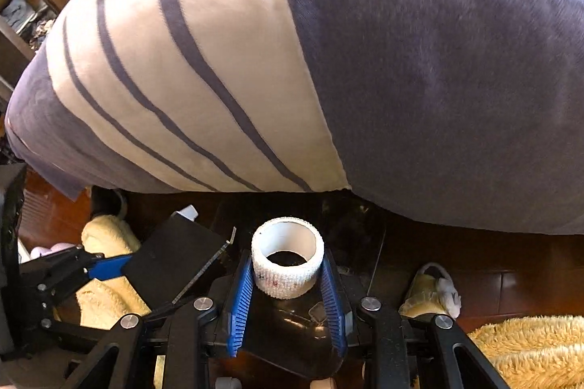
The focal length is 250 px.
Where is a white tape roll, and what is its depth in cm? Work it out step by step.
Location: (287, 233)
Edges: (287, 217), (287, 298)
Size in the image = 298 - 217 = 81 px
Actual size ≈ 4.0 cm
Distance from the camera = focal length × actual size / size in the image = 250 × 4.0 / 81 = 12.3 cm
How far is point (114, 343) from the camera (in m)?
0.053
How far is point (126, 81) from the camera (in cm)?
10.7
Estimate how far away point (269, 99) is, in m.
0.106
